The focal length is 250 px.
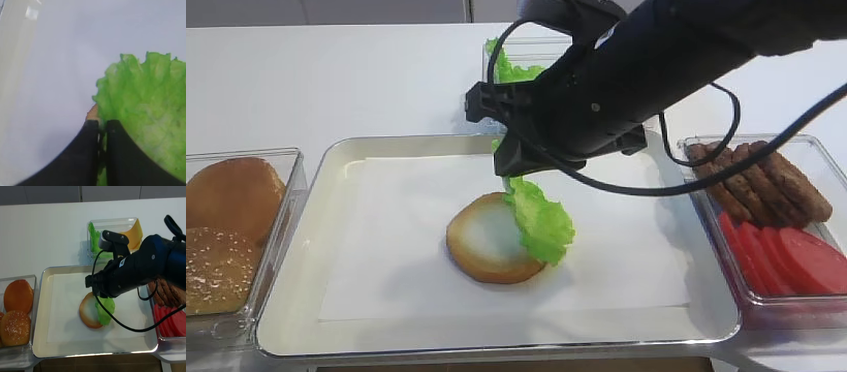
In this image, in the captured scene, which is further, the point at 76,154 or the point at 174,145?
the point at 174,145

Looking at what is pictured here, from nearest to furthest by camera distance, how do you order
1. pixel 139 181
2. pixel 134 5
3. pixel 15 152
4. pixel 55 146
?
pixel 139 181
pixel 134 5
pixel 55 146
pixel 15 152

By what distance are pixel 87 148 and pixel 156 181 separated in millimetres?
30

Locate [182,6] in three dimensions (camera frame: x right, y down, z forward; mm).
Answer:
(73, -70, 200)

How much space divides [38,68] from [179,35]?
148 millimetres

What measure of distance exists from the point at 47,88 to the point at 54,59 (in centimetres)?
3.0

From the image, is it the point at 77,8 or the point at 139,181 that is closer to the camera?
the point at 139,181

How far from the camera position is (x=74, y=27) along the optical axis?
0.252 metres

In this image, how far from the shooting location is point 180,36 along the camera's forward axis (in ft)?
0.649

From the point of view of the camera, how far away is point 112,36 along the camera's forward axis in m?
0.229

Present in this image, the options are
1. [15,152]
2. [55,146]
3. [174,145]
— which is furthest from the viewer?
[15,152]

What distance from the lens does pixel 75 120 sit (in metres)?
0.237

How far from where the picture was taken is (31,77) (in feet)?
0.890

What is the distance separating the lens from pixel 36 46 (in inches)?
10.77

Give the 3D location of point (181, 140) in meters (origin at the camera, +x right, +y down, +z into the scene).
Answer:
(0.053, 0.028, 0.149)

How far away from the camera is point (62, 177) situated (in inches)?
2.73

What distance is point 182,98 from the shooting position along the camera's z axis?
15.2cm

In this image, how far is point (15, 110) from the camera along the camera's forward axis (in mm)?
277

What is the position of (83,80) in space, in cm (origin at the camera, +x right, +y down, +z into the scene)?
(-0.9, -1.2, 23.8)

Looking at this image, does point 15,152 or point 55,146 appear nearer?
point 55,146

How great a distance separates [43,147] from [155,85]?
146mm

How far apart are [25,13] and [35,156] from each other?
0.157 metres

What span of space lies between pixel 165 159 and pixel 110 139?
65 millimetres
